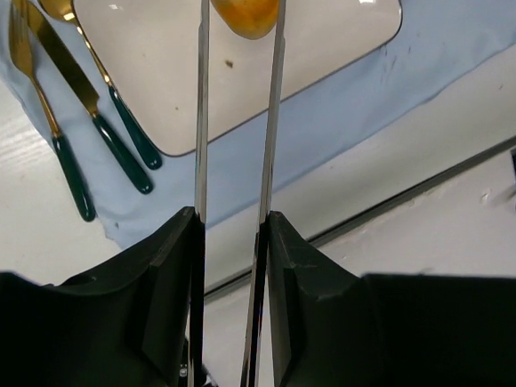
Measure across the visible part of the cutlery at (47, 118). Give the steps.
Actual size ≈ 17.4 cm
Edge pixels: (10, 6), (79, 211)
Size in the image = √((79 - 10)² + (211 - 6)²) = 216 px
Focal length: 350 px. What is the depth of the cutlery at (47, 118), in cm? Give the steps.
Distance from the camera = focal length · actual size / size in the image = 350 · 17.4 / 216 = 28.2 cm
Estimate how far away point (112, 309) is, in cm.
6.1
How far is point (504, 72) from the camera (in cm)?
36.8
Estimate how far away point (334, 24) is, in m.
0.304
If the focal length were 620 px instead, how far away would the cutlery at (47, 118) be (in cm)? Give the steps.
Distance from the camera = focal length · actual size / size in the image = 620 · 17.4 / 216 = 49.9 cm
